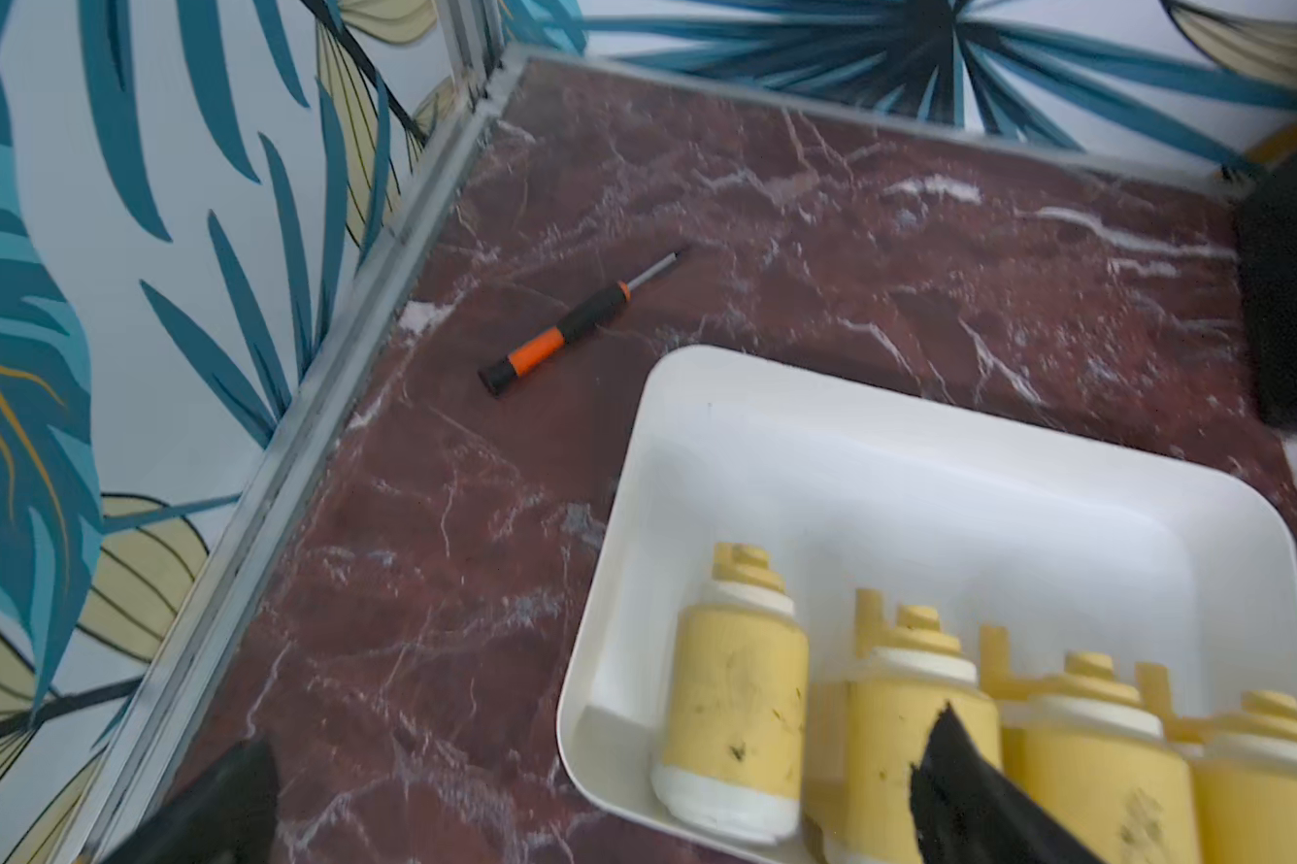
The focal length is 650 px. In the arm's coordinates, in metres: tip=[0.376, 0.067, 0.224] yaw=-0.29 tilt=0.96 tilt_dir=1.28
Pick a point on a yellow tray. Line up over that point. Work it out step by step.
Yellow tray: at (605, 739)
Going straight down, the gripper lands at: (590, 762)
Error right in the picture ≈ 0.006 m
Error up in the picture ≈ 0.008 m
Picture right, in the arm's axes = (cos(yaw), sin(yaw)) = (cos(-0.29), sin(-0.29)) = (0.958, -0.286)
Picture up, in the arm's axes = (-sin(yaw), cos(yaw)) = (0.286, 0.958)
Move = error right × picture right + error up × picture up = 0.006 × (0.958, -0.286) + 0.008 × (0.286, 0.958) = (0.008, 0.006) m
Target = tip + move = (0.376, 0.067) + (0.008, 0.006) = (0.384, 0.073) m
Distance to move = √(0.008² + 0.006²) = 0.010 m
Lined up before moving (within 0.02 m)? 0.010 < 0.02, so yes
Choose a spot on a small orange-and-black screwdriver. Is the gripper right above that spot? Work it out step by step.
Small orange-and-black screwdriver: at (570, 328)
Going straight down, the gripper lands at: (590, 762)
Error right in the picture ≈ -0.011 m
Error up in the picture ≈ 0.197 m
Picture right, in the arm's axes = (cos(yaw), sin(yaw)) = (cos(-0.29), sin(-0.29)) = (0.958, -0.286)
Picture up, in the arm's axes = (-sin(yaw), cos(yaw)) = (0.286, 0.958)
Move = error right × picture right + error up × picture up = -0.011 × (0.958, -0.286) + 0.197 × (0.286, 0.958) = (0.046, 0.192) m
Target = tip + move = (0.376, 0.067) + (0.046, 0.192) = (0.422, 0.259) m
Distance to move = √(0.046² + 0.192²) = 0.197 m
Lined up (within 0.02 m)? 0.197 ≥ 0.02, so no
